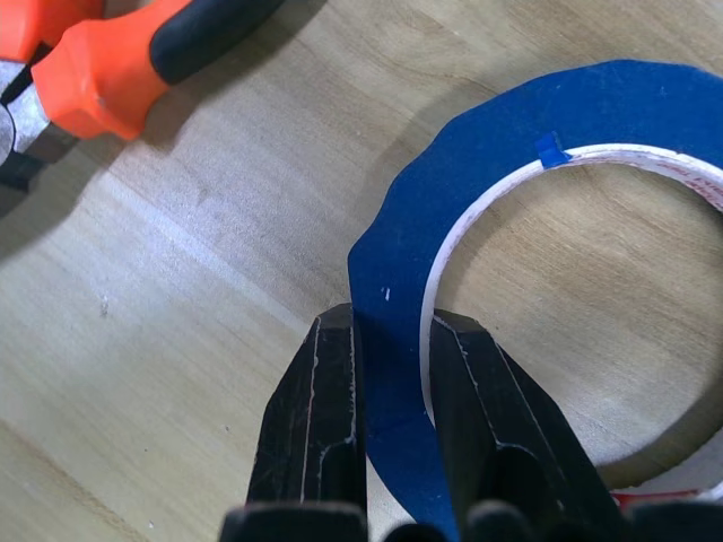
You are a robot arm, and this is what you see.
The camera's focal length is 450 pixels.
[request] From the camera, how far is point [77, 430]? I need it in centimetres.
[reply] 12.5cm.
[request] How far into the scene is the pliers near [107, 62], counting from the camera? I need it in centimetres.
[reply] 9.6cm.
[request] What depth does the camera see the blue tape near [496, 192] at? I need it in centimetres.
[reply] 9.2cm.
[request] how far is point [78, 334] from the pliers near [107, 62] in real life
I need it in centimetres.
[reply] 7.2cm.
